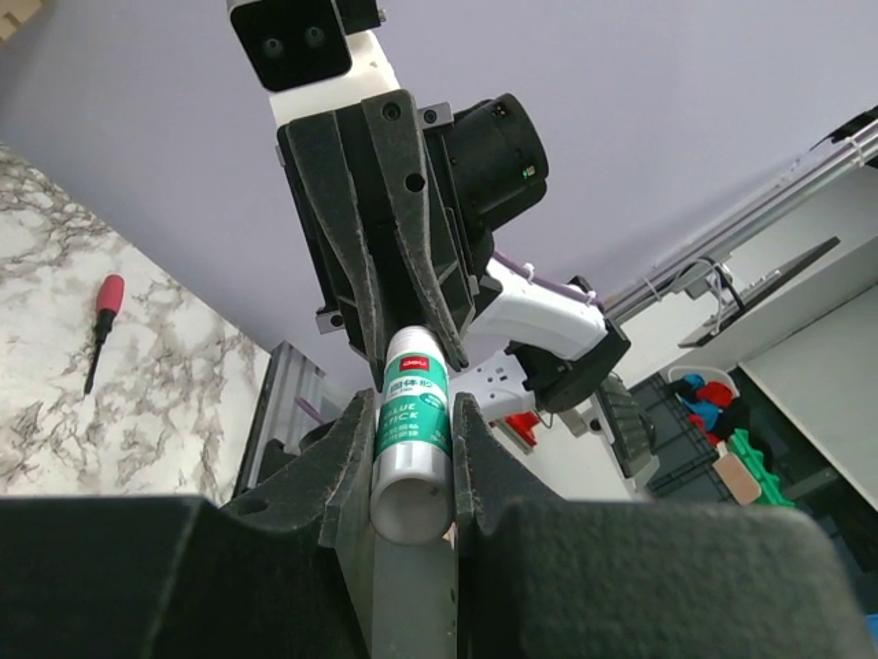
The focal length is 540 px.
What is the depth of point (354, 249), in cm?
20.4
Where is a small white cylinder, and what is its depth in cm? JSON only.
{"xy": [413, 479], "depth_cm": 8.6}
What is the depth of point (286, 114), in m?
0.24
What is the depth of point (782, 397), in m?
2.78
